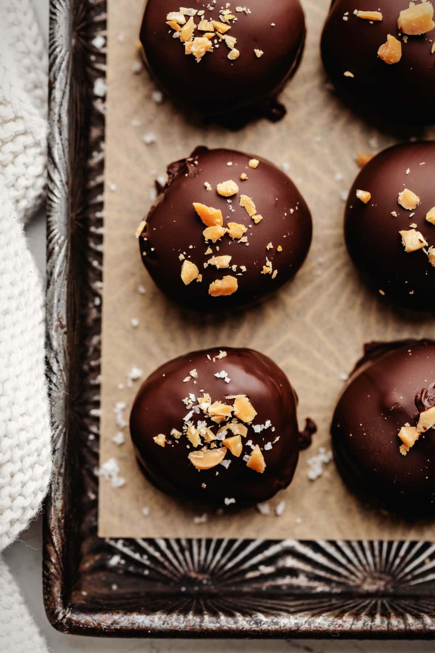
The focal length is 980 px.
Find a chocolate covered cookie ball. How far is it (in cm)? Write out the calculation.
Location: (217, 427)
Endpoints: (131, 416), (312, 429)
Apparent size = sqrt((312 - 131)**2 + (429 - 416)**2) = 181 px
Physical size ~ 4.6 cm
Depth = focal length * physical size / apparent size = 980 * 4.6 / 181 = 24.9 cm
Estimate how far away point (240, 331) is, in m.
0.27
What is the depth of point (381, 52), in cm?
24.8
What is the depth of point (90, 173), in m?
0.27
